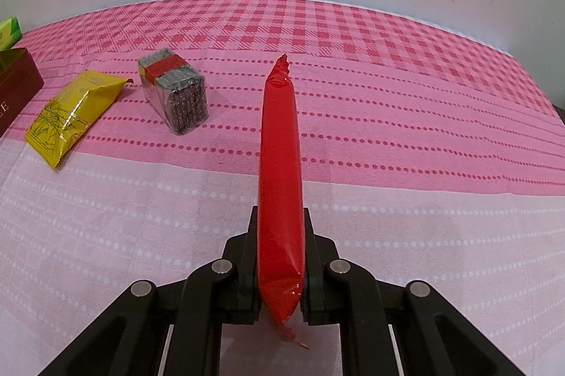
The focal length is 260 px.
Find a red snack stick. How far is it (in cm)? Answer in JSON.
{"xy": [279, 205], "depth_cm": 8.1}
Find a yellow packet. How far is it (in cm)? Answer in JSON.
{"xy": [66, 118], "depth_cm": 14.8}
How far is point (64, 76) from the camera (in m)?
0.212
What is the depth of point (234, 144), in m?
0.160
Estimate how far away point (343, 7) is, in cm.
32.4
